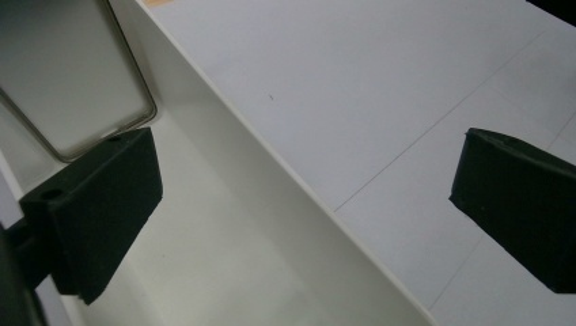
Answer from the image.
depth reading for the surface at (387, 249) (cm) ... 22.0
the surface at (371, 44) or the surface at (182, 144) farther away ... surface at (371, 44)
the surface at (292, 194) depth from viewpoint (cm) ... 14.2
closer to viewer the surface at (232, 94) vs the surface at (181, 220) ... surface at (181, 220)
